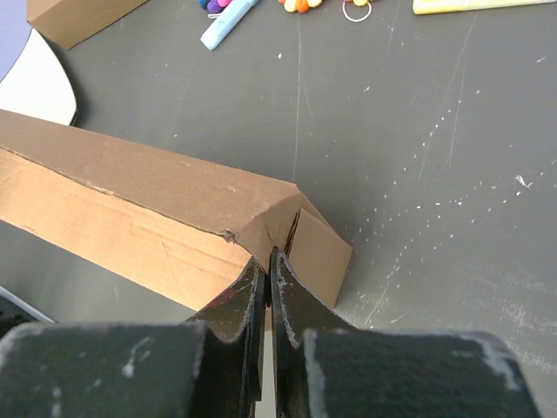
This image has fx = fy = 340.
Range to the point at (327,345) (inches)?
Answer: 1.3 in
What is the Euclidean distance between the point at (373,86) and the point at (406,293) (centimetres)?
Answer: 20.2 cm
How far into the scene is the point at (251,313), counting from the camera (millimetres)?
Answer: 86 mm
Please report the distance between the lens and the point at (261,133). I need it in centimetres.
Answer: 38.1 cm
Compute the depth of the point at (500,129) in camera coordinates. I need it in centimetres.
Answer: 28.9 cm
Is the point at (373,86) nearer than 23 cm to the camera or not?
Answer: no
